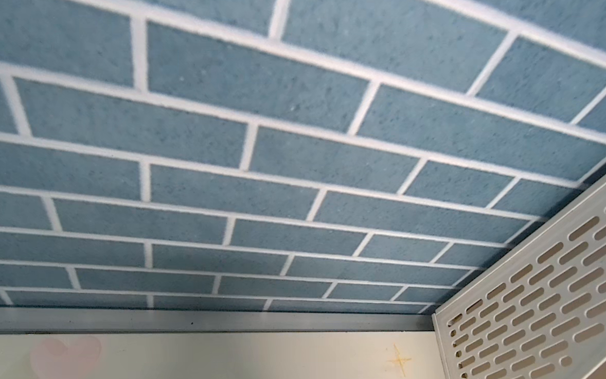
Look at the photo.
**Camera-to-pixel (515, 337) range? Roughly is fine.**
326 mm

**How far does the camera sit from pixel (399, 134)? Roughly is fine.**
241 mm

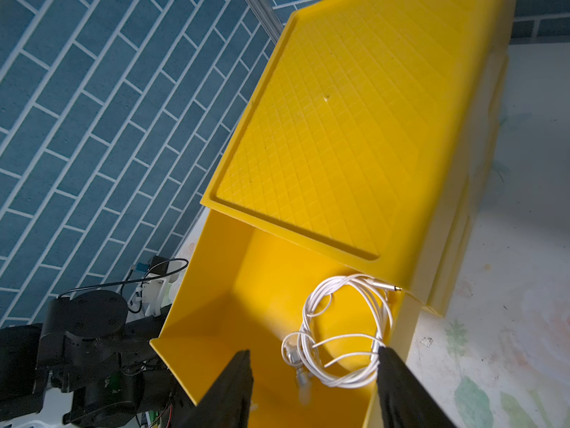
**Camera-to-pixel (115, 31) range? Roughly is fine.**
509 mm

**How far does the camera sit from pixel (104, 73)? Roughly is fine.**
519 mm

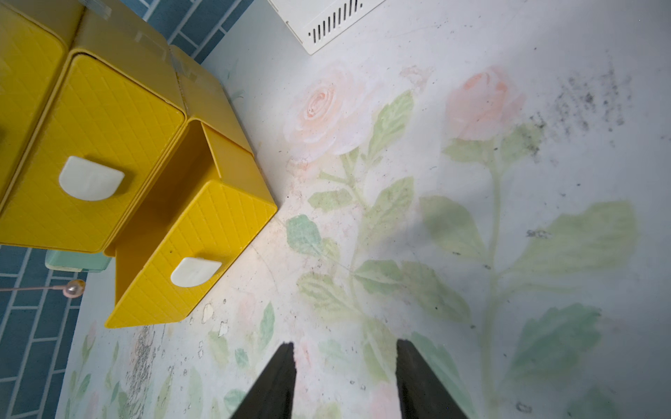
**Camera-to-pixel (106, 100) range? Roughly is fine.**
178 mm

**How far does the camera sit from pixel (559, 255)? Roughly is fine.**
116 mm

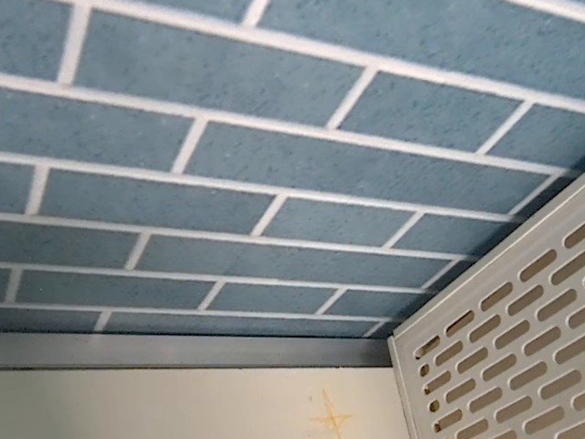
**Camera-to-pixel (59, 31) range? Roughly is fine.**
209 mm

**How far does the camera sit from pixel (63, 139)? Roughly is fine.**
251 mm

